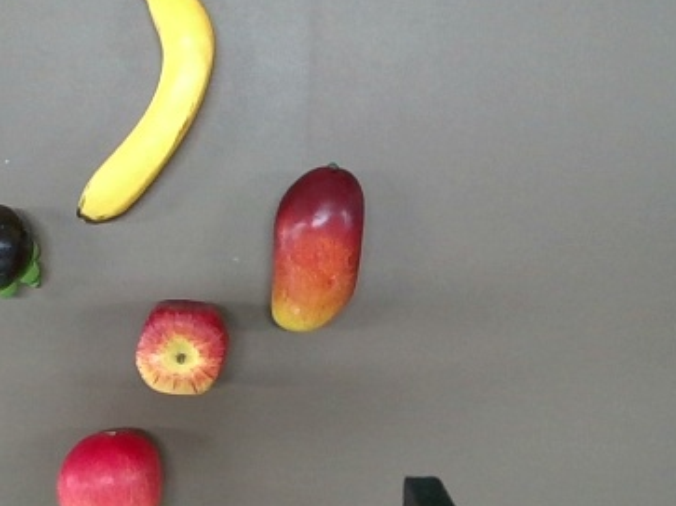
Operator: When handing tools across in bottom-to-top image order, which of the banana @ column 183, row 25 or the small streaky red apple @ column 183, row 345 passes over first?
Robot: The small streaky red apple
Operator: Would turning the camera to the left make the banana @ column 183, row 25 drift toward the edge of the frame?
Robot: No
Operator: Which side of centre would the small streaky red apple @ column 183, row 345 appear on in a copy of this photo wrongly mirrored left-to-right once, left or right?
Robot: Right
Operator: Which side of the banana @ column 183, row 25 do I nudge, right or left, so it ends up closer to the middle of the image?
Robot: Left
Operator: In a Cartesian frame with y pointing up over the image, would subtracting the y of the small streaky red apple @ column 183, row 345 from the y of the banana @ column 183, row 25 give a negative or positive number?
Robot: Positive
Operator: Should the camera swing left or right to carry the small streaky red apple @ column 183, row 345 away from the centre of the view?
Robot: Right
